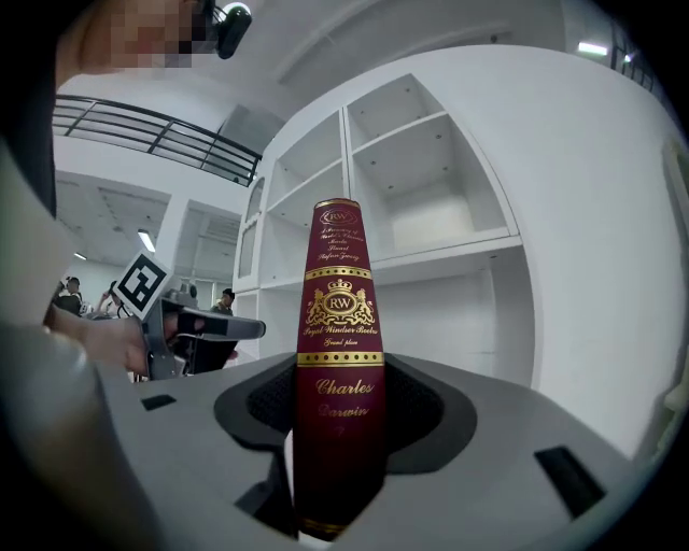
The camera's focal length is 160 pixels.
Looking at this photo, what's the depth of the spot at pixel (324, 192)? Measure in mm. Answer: Approximately 532 mm.
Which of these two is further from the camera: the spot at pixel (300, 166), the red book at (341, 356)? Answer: Farther: the spot at pixel (300, 166)
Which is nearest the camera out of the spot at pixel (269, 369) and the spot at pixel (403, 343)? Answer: Pretty sure it's the spot at pixel (269, 369).
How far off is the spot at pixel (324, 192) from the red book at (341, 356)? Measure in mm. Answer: Straight line: 561 mm.
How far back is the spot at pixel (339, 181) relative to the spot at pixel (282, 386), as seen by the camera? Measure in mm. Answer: About 402 mm.
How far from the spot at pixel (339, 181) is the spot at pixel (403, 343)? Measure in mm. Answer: Looks like 566 mm.
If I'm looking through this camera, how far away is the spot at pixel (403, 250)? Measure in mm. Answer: I'd estimate 267 mm.
